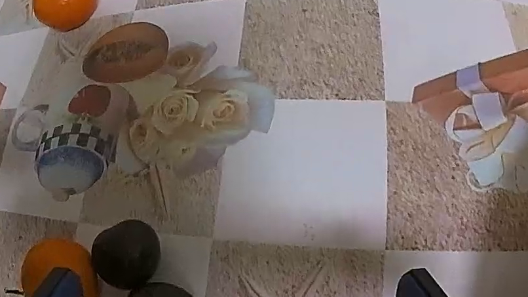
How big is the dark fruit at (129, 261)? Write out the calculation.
Actual size: about 2.5 cm
Opposite edges: (112, 226), (142, 286)
Apparent size = sqrt((142 - 112)^2 + (286 - 226)^2) = 67 px
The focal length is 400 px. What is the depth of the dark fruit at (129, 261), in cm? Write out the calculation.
Distance from the camera = focal length * actual size / apparent size = 400 * 2.5 / 67 = 14.9 cm
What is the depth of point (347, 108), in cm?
16.2
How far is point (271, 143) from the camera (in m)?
0.16
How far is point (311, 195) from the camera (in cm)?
15.3
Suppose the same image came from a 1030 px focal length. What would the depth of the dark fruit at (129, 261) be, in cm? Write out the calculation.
Distance from the camera = focal length * actual size / apparent size = 1030 * 2.5 / 67 = 38.4 cm
